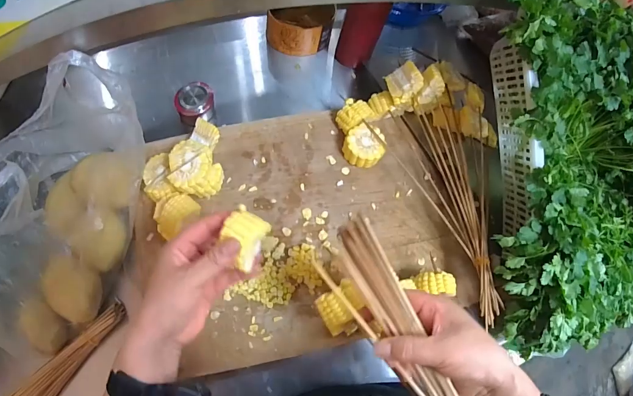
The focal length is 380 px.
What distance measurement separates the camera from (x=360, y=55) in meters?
0.619

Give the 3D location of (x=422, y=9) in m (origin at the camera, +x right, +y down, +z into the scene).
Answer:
(0.218, -0.408, 0.710)

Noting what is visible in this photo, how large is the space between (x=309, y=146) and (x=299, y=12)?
0.269 meters

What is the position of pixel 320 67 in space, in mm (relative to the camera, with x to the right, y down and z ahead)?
(5, -240, 661)

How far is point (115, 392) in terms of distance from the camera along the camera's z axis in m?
0.262

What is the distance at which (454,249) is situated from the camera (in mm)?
525

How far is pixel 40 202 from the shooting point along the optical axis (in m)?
0.455

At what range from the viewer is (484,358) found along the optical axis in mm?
251

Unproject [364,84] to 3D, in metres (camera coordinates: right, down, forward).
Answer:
(0.084, -0.207, 0.655)

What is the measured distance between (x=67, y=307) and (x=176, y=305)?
0.238 metres

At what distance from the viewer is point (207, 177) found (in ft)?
1.507

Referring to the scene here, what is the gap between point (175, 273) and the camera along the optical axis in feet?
0.978

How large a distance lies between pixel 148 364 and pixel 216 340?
0.565 ft

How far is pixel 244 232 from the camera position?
319 millimetres

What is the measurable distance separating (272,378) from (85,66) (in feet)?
1.437

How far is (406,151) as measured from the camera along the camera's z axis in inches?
22.12
